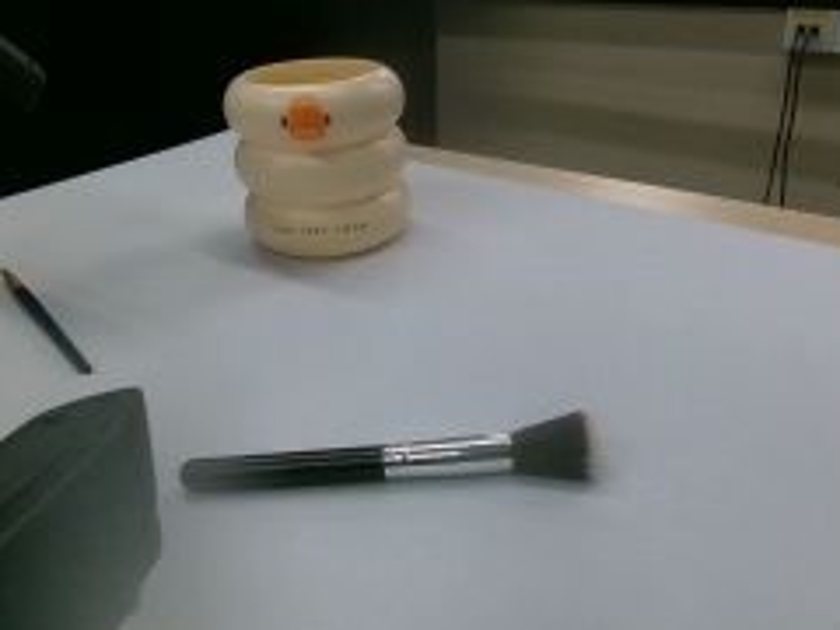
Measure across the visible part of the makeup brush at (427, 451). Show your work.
Actual size: about 14.3 cm
Opposite edges: (190, 459), (588, 447)
Size in the image = sqrt((588 - 190)^2 + (459 - 447)^2) = 398 px
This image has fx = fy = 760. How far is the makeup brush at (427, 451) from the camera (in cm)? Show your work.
Depth = focal length * actual size / size in the image = 760 * 14.3 / 398 = 27.3 cm
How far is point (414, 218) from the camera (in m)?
0.498
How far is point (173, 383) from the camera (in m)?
0.338
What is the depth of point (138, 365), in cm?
35.4
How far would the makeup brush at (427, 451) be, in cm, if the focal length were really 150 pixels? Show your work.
Depth = focal length * actual size / size in the image = 150 * 14.3 / 398 = 5.4 cm
